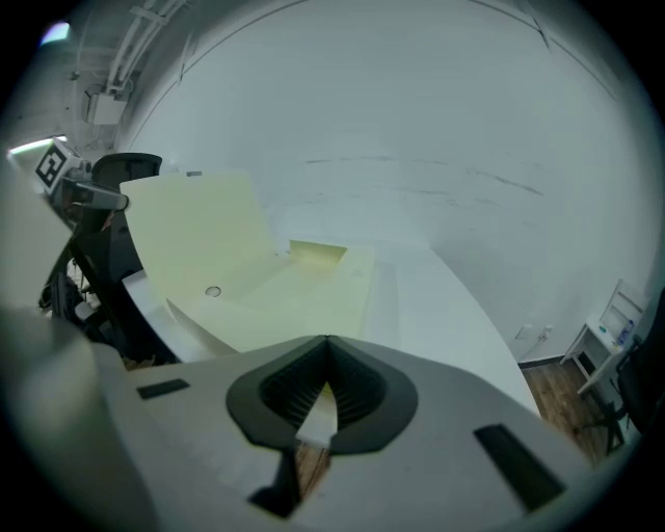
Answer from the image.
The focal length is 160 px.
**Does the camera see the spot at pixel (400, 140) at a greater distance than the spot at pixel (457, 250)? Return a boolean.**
false

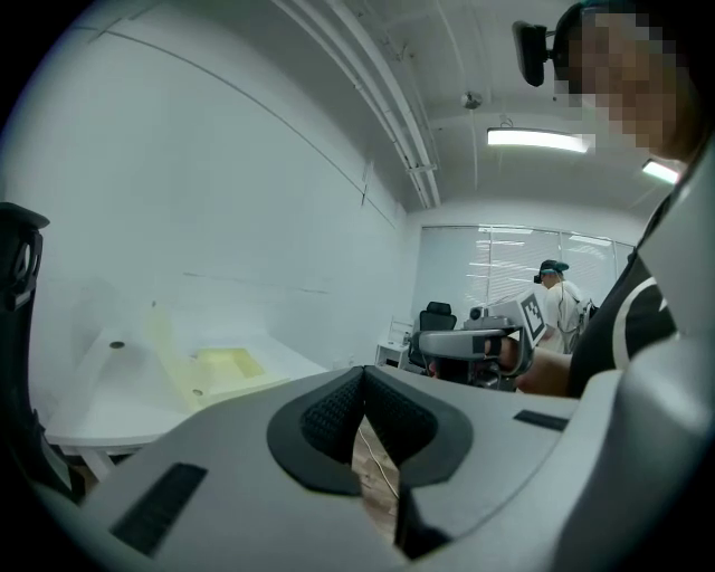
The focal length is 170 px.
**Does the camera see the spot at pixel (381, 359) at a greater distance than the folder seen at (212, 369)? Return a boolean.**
true

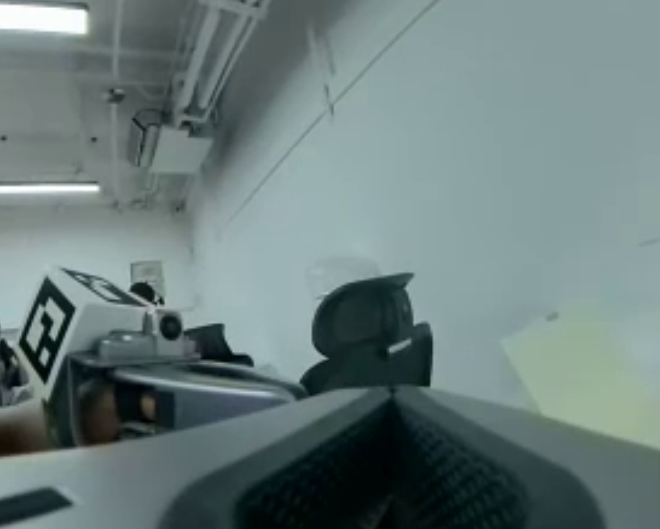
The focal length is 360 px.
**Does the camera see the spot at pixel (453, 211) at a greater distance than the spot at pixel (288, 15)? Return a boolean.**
false

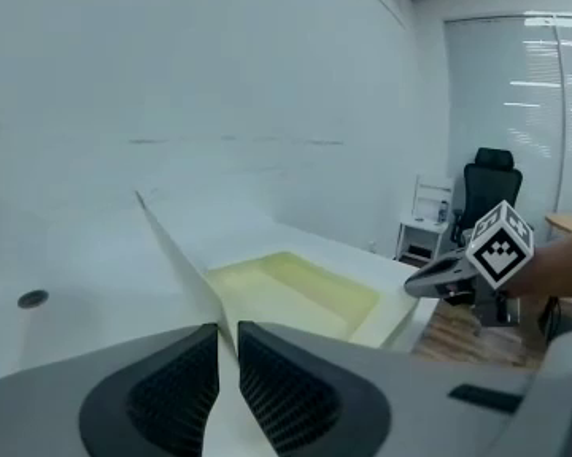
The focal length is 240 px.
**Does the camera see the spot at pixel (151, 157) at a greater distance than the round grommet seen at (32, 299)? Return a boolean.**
true

